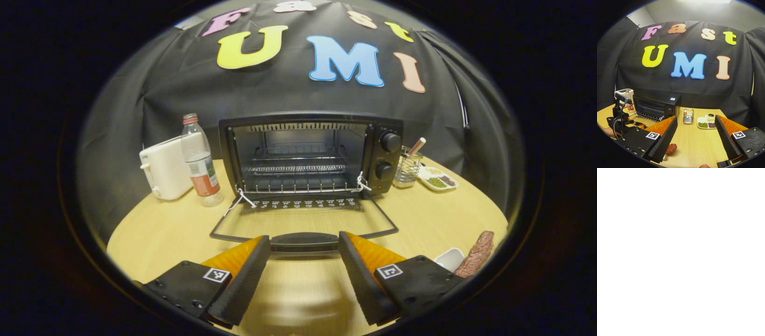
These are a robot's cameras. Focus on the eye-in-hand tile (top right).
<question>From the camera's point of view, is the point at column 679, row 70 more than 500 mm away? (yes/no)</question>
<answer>Yes</answer>
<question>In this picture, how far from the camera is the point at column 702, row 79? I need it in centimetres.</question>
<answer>71.7 cm</answer>
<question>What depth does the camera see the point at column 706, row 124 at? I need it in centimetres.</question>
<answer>42.7 cm</answer>
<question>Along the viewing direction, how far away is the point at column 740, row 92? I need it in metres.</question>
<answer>0.625 m</answer>
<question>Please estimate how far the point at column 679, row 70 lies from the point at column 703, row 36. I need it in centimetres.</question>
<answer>56.3 cm</answer>
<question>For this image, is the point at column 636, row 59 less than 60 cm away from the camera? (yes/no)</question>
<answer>No</answer>
